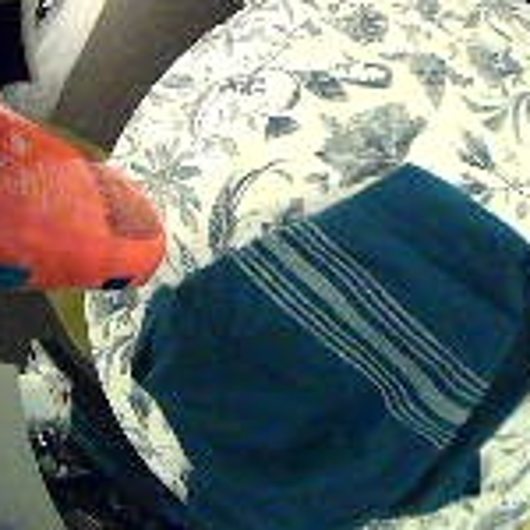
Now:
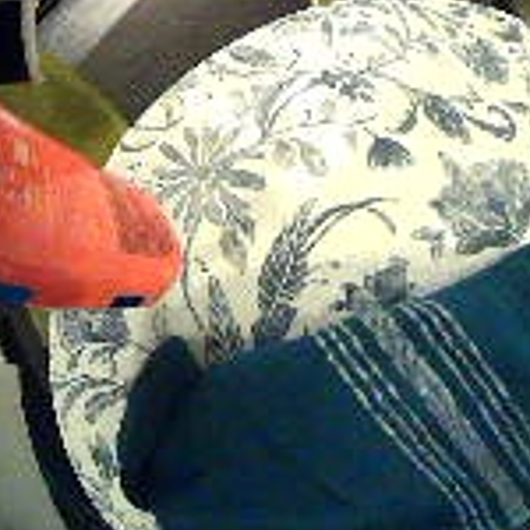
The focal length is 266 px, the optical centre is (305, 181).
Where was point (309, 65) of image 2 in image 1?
[218, 76]
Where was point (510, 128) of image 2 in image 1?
[387, 77]
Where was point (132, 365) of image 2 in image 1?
[141, 316]
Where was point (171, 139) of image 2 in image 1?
[136, 159]
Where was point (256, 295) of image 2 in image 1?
[208, 245]
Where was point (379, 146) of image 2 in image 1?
[273, 123]
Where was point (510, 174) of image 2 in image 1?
[387, 115]
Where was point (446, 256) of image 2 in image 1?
[332, 189]
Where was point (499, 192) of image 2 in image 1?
[376, 131]
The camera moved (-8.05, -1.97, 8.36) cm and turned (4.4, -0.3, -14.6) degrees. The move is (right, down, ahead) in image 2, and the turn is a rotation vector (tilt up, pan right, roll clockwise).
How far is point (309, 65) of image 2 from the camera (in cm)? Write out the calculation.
In image 1: (218, 76)
Lens distortion: too large to triangulate
Depth ~ 25.0 cm
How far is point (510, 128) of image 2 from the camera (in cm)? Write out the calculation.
In image 1: (387, 77)
Lens distortion: too large to triangulate
Depth ~ 22.2 cm
